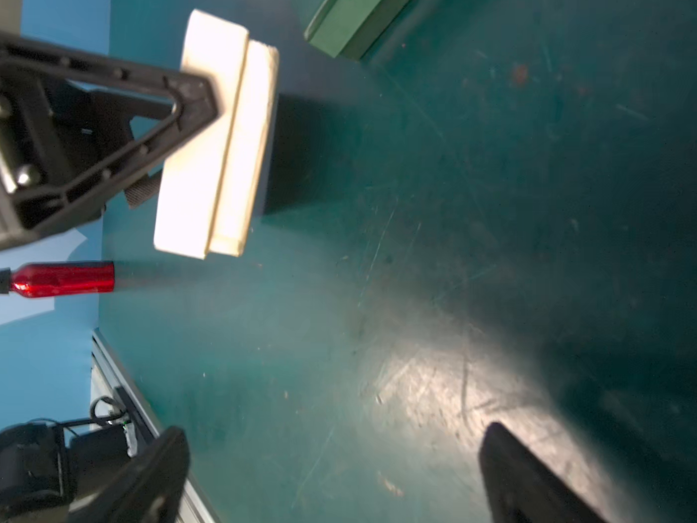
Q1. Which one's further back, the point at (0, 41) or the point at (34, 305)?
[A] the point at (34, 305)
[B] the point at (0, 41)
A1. A

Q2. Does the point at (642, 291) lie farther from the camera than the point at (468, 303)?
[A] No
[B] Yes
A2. A

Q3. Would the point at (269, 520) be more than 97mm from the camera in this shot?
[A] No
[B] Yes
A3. B

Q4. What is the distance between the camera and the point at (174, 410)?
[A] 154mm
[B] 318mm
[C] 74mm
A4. B

